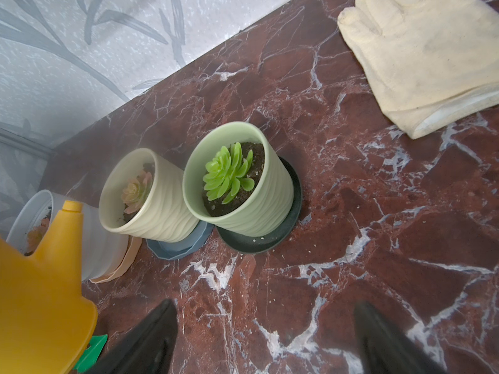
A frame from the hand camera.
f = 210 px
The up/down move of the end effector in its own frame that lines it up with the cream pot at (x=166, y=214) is 5.4 cm down.
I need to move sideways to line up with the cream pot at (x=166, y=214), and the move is 12.2 cm to the left.
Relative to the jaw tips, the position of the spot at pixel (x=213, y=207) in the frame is higher.
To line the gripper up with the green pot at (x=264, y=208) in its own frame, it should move 0.2 cm to the left and 2.0 cm down.
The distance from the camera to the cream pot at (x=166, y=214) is 25.9 cm.
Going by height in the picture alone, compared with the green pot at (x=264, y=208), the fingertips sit lower.
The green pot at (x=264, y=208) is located 11.6 cm from the end effector's fingertips.
